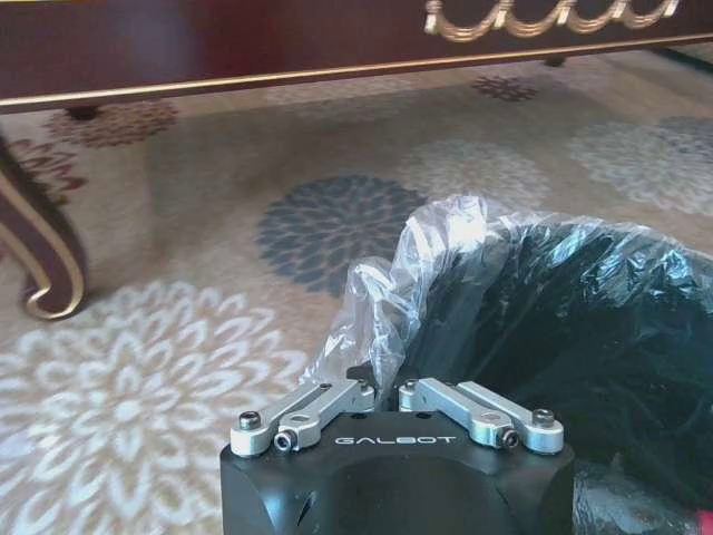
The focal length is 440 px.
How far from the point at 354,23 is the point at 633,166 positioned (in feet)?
2.81

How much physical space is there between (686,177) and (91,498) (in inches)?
51.09

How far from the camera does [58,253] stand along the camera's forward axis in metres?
0.58

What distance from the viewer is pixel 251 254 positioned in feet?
2.51

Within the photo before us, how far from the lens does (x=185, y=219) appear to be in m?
0.83

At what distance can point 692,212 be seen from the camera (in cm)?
93.1

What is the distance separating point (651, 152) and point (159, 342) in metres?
1.22

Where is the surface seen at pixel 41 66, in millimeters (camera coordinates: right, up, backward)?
(-320, 209, -439)

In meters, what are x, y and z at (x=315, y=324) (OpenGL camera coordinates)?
(-0.065, -0.077, -0.661)

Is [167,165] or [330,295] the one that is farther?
[167,165]

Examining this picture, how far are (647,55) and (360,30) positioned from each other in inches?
68.08

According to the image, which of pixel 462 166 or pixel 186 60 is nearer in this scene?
pixel 186 60

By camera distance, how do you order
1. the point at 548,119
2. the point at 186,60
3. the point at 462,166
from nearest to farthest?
the point at 186,60 < the point at 462,166 < the point at 548,119

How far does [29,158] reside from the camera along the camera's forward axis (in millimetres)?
957

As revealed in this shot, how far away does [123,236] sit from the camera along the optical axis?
0.78m

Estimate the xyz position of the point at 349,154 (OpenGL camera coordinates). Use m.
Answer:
(-0.023, 0.282, -1.039)

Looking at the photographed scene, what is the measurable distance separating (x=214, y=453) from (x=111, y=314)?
0.939ft

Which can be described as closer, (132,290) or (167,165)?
(132,290)

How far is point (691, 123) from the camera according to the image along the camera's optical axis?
4.139ft

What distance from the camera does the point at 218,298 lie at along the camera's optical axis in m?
0.69

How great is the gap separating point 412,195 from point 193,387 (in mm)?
575

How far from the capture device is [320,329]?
2.152 ft

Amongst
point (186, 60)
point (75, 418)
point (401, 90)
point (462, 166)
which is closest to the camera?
point (186, 60)
